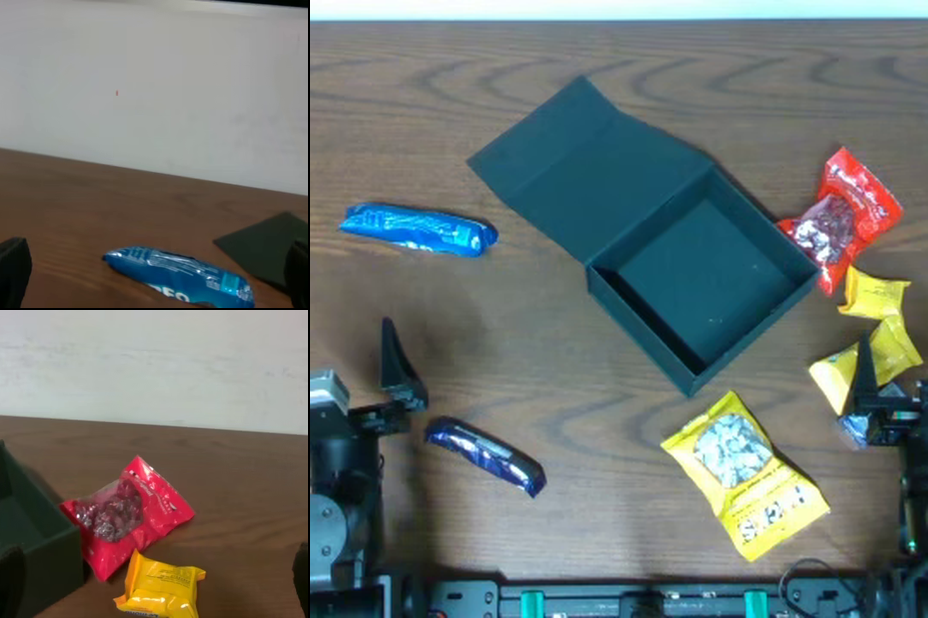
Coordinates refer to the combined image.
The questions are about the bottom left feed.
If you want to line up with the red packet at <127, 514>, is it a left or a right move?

Left

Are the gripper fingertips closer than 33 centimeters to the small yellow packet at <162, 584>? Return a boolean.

True

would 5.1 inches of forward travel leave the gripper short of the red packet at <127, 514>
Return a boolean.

True

